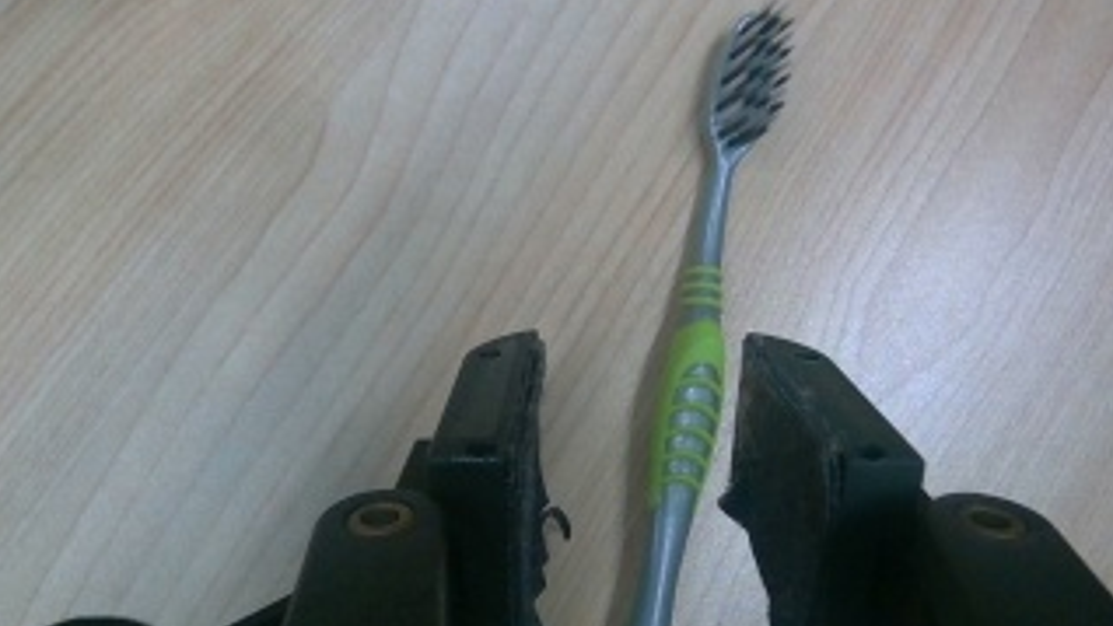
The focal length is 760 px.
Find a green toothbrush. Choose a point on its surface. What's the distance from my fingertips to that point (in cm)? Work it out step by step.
Where the fingertips would meet: pixel (635, 425), depth ≈ 11.4 cm
Green toothbrush: pixel (747, 75), depth ≈ 15.3 cm
Ahead = object depth - fingertip depth = 15.3 - 11.4 = 3.9 cm
Right of the fingertips ≈ 2.6 cm
Down from the fingertips ≈ -6.8 cm
Total distance = sqrt(ahead^2 + right^2 + down^2) = sqrt(3.9^2 + 2.6^2 + (-6.8)^2) = 8.3 cm
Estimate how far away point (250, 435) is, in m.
0.157
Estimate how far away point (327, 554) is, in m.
0.068
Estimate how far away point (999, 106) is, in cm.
17.0
